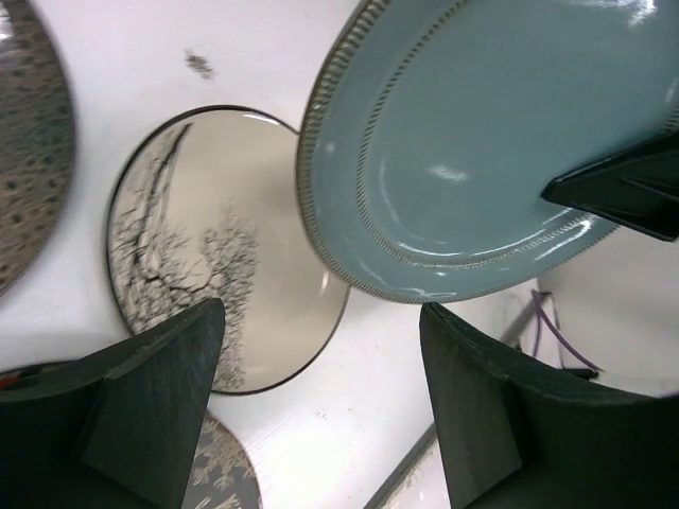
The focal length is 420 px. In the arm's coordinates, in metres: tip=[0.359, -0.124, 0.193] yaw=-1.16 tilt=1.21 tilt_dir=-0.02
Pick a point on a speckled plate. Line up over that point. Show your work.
Speckled plate: pixel (36, 111)
Going straight down, the gripper lands at: (141, 310)
Error right in the picture ≈ -0.064 m
Error up in the picture ≈ 0.104 m
Picture right, in the arm's axes = (cos(yaw), sin(yaw)) = (cos(-1.16), sin(-1.16)) = (0.399, -0.917)
Picture up, in the arm's axes = (-sin(yaw), cos(yaw)) = (0.917, 0.399)
Move = error right × picture right + error up × picture up = -0.064 × (0.399, -0.917) + 0.104 × (0.917, 0.399) = (0.070, 0.100) m
Target = tip + move = (0.359, -0.124) + (0.070, 0.100) = (0.429, -0.024) m
Distance to move = √(0.070² + 0.100²) = 0.122 m
Already lined up (within 0.02 m)? 0.122 ≥ 0.02, so no
